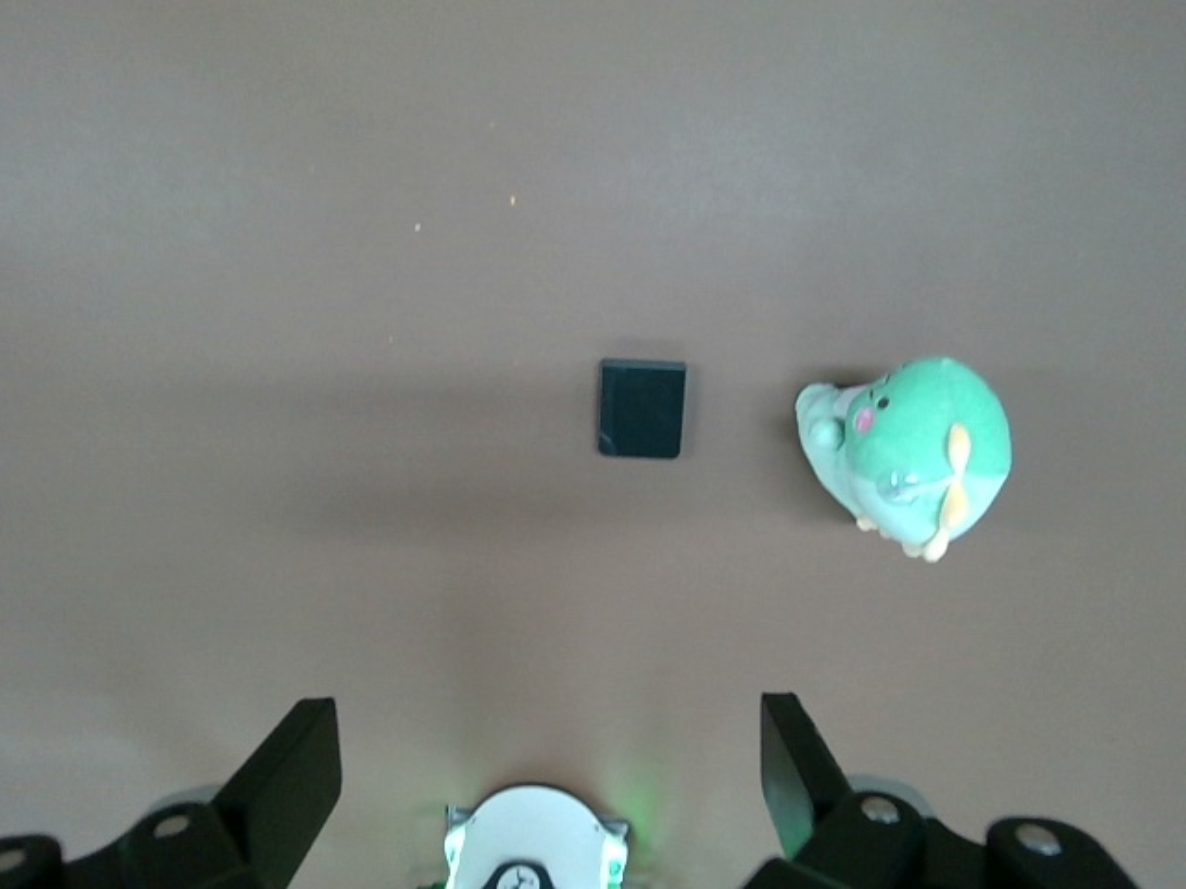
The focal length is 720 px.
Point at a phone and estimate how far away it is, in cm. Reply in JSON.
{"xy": [640, 408], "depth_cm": 61.2}
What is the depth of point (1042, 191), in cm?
56.3
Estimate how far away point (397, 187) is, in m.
0.59
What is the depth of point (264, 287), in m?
0.62
